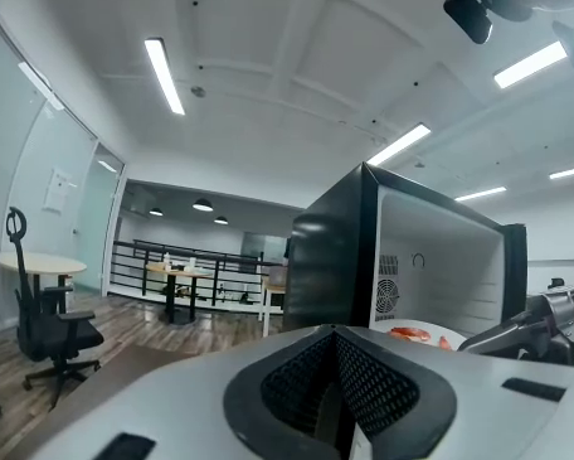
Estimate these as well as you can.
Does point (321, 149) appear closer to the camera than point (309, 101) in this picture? No.
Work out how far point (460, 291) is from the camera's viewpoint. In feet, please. Around 1.1ft.
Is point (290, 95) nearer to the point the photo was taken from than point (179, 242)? Yes.
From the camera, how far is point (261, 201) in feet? 11.8ft or so.
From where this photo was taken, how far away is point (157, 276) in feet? I'd say 11.6ft.
